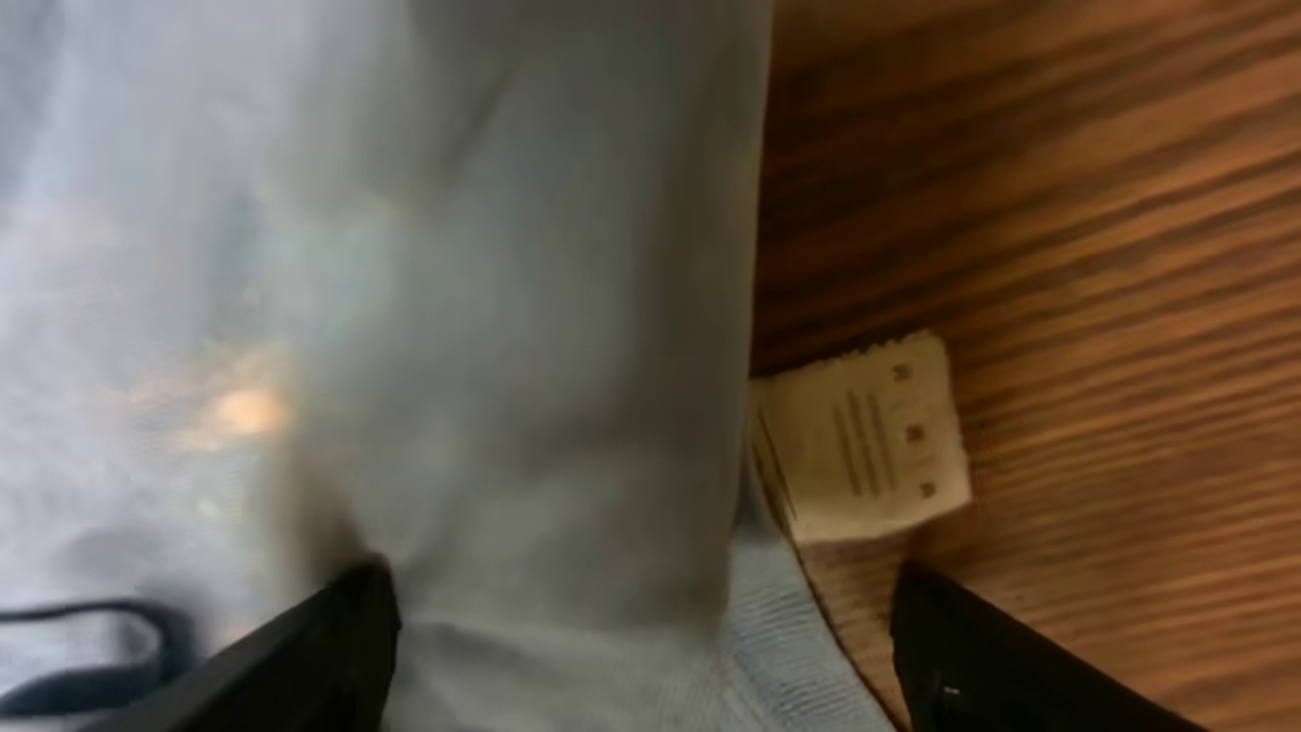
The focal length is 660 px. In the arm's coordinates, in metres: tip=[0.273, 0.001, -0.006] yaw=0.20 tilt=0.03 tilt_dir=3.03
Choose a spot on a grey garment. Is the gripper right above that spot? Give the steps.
Grey garment: pixel (377, 216)
Where the gripper would land: (643, 605)
Offset right in the image ≈ -0.031 m
Offset up in the image ≈ 0.055 m
Image right, in the arm's axes = (cos(yaw), sin(yaw)) = (cos(0.20), sin(0.20)) = (0.980, 0.199)
Image up, in the arm's axes = (-sin(yaw), cos(yaw)) = (-0.199, 0.980)
Move = offset right * image right + offset up * image up = -0.031 * (0.980, 0.199) + 0.055 * (-0.199, 0.980) = (-0.041, 0.048) m
Goal = tip + move = (0.273, 0.001) + (-0.041, 0.048) = (0.232, 0.049) m
Distance to move = sqrt((-0.041)^2 + 0.048^2) = 0.063 m
Lined up (within 0.02 m)? 0.063 >= 0.02, so no
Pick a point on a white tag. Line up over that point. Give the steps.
White tag: pixel (856, 436)
Where the gripper would land: (643, 605)
Offset right in the image ≈ 0.028 m
Offset up in the image ≈ 0.027 m
Image right, in the arm's axes = (cos(yaw), sin(yaw)) = (cos(0.20), sin(0.20)) = (0.980, 0.199)
Image up, in the arm's axes = (-sin(yaw), cos(yaw)) = (-0.199, 0.980)
Move = offset right * image right + offset up * image up = 0.028 * (0.980, 0.199) + 0.027 * (-0.199, 0.980) = (0.022, 0.032) m
Goal = tip + move = (0.273, 0.001) + (0.022, 0.032) = (0.295, 0.033) m
Distance to move = sqrt(0.022^2 + 0.032^2) = 0.039 m
Lined up already (within 0.02 m)? 0.039 >= 0.02, so no
